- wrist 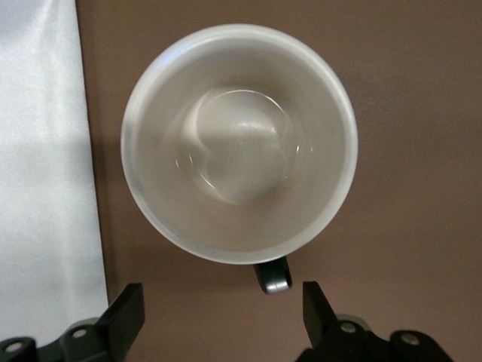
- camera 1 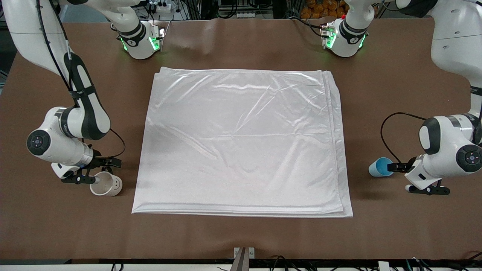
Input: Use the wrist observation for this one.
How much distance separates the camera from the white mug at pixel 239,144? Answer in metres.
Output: about 0.194 m
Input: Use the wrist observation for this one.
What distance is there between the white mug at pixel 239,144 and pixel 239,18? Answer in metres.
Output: about 0.083 m
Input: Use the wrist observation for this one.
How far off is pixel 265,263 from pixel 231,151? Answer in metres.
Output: about 0.076 m
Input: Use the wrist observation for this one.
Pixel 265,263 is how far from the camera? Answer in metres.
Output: about 0.185 m
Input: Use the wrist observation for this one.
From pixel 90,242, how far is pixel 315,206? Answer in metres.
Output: about 0.160 m
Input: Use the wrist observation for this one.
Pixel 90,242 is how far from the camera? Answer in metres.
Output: about 0.208 m
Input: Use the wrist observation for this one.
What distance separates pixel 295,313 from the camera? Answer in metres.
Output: about 0.212 m
